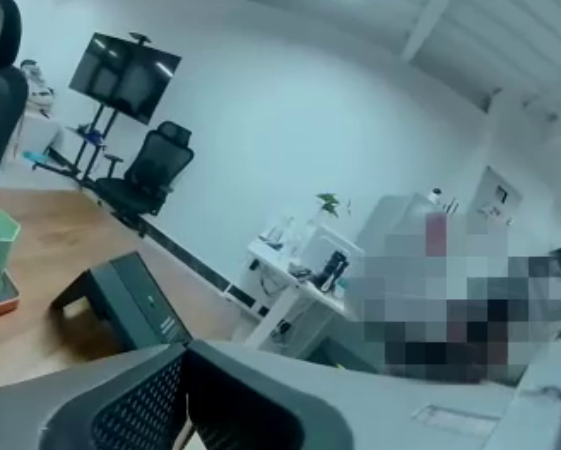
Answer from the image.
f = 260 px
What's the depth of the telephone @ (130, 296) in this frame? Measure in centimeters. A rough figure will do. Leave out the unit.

28

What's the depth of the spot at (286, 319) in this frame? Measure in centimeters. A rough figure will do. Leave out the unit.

219

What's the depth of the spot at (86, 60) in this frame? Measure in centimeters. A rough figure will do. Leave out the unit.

174

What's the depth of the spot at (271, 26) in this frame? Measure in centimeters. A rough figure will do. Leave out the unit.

208

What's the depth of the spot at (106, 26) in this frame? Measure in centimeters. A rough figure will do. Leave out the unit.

205

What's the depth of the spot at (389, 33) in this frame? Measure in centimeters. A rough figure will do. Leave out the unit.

206

